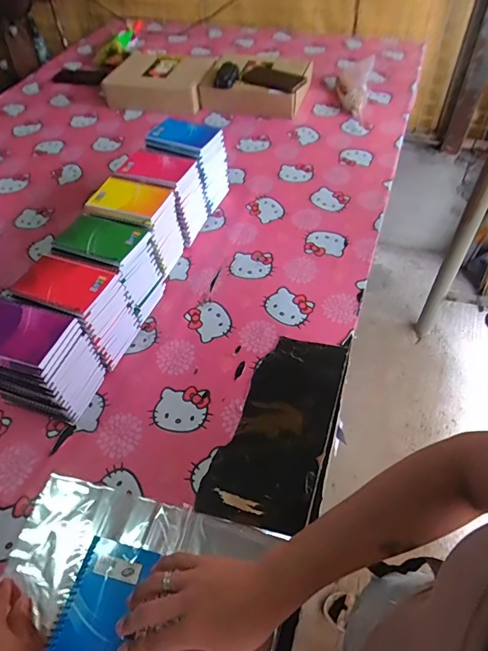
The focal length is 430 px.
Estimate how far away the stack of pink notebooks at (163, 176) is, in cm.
83.8
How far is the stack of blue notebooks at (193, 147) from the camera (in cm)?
89.3
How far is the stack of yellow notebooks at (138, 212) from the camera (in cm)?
77.8
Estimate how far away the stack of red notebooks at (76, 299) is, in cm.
66.2
